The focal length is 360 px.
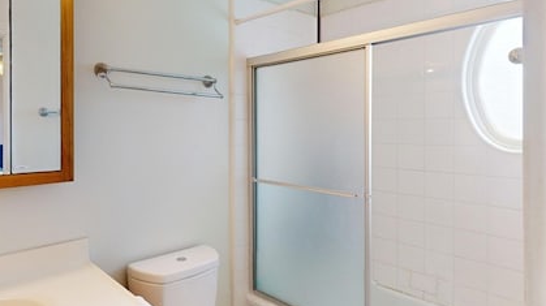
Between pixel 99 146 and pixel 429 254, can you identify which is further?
pixel 429 254

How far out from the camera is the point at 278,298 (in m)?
2.20

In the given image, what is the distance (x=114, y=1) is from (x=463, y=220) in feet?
7.22

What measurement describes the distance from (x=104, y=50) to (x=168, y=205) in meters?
0.82

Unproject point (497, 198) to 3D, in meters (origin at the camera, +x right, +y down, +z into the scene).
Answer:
(1.18, 0.23, 2.14)

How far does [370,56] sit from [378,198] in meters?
1.12

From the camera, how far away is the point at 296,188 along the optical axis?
2.07 metres

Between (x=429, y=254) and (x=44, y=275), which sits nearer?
(x=44, y=275)

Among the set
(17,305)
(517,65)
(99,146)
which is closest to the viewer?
(17,305)

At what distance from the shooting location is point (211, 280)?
1.79 metres

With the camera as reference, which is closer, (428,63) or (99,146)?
(99,146)

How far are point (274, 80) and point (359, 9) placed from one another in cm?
92

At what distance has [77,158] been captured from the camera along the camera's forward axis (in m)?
1.47

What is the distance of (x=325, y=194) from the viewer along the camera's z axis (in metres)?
1.95

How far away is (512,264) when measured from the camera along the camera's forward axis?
2.10m

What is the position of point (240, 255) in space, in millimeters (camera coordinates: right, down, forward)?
(-208, 612, 2214)

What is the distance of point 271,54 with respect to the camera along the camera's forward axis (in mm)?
2120

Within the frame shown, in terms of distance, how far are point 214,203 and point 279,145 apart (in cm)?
50

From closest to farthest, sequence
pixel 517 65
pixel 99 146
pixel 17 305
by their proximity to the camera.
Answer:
pixel 17 305 → pixel 99 146 → pixel 517 65

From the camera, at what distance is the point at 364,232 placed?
1830 millimetres

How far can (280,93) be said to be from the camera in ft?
6.90

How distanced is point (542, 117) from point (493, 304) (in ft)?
7.39

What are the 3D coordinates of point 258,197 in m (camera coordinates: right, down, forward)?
(-0.10, 0.27, 2.25)
